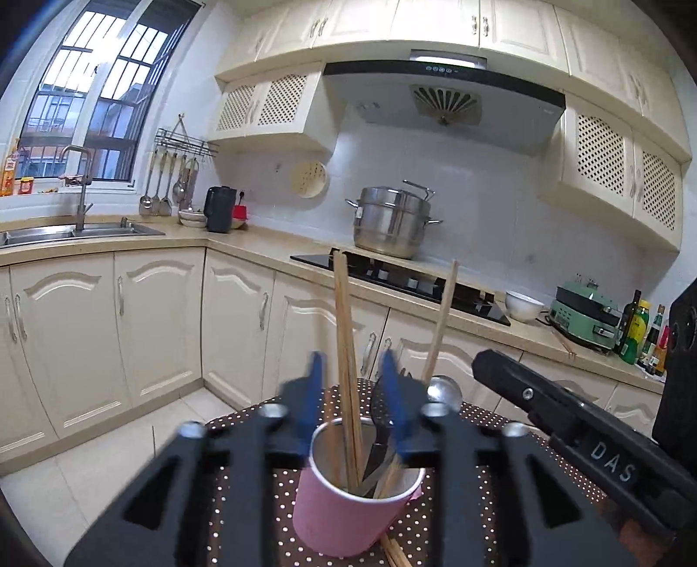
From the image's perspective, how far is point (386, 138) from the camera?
121.0 cm

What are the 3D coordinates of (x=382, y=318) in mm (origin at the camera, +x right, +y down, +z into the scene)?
(90, 72, 750)

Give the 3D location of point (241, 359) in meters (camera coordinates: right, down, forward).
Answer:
(-0.444, 0.274, 1.010)

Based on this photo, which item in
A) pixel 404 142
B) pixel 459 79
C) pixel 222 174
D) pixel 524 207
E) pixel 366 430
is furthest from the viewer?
pixel 222 174

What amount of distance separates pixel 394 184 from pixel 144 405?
156.2cm

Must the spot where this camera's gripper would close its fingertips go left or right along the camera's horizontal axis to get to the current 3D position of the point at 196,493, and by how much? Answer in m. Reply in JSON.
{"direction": "left", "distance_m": 0.038}

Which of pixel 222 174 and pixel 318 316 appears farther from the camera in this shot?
pixel 222 174

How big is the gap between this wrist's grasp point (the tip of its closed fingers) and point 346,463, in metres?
0.089

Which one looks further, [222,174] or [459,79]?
[222,174]

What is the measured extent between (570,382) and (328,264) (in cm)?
89.1

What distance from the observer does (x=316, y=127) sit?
3.653 ft

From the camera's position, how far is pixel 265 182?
1.521 metres

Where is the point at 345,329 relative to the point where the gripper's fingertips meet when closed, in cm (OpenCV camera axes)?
(-0.3, -0.8, 6.1)

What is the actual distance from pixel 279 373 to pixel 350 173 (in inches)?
40.27

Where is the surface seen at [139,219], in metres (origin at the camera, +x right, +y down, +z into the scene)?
(-1.117, -0.385, 1.062)

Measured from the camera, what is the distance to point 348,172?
1314 mm

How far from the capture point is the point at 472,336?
0.659m

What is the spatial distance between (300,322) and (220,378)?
1.940 feet

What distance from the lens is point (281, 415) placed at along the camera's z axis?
0.249 ft

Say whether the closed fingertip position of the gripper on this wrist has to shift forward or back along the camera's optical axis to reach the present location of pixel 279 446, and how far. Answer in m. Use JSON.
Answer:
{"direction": "back", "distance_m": 0.065}

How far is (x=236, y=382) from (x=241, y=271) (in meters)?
0.495

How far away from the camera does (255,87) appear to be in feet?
3.664

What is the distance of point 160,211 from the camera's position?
1184 mm

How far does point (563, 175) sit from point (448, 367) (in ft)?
2.606

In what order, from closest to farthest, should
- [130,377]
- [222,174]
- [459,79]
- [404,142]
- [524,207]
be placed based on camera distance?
1. [459,79]
2. [130,377]
3. [524,207]
4. [404,142]
5. [222,174]

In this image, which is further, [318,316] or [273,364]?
[273,364]

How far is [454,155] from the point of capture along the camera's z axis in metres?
1.098
